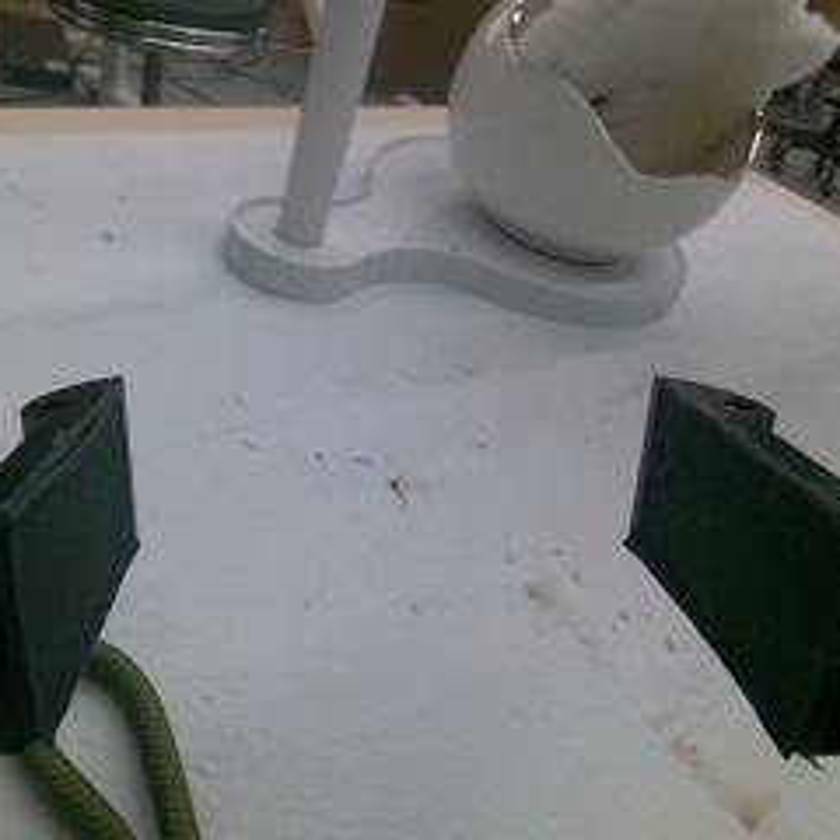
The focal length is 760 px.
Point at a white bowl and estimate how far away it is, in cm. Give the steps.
Position in the image: (558, 187)
Opposite edges: (454, 89), (712, 214)
Size in the image = sqrt((712 - 454)^2 + (214 - 89)^2) = 287 px
Actual size: about 12.2 cm
Distance = focal length * actual size / size in the image = 760 * 12.2 / 287 = 32.3 cm
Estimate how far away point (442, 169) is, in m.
0.40
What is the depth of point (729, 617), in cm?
8.8
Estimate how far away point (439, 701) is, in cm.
18.1
